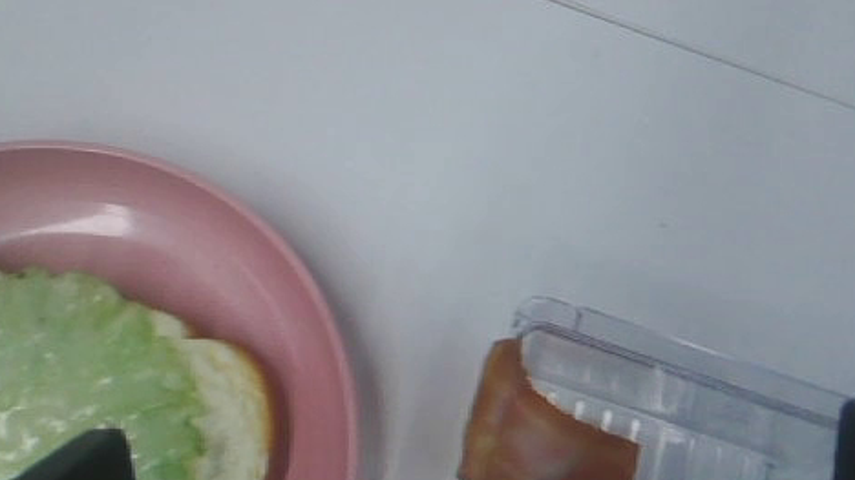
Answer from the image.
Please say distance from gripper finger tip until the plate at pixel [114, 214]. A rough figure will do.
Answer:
25 centimeters.
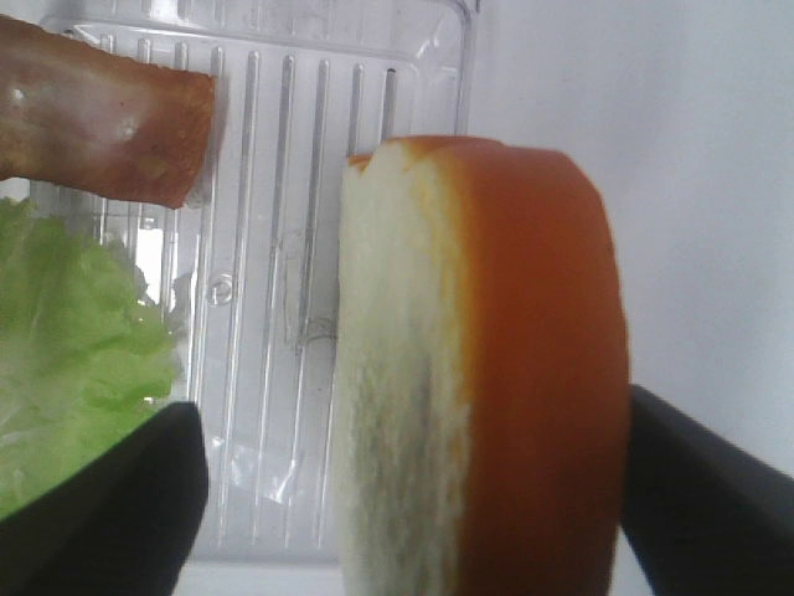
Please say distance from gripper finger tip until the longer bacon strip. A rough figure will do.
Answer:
13 centimeters.
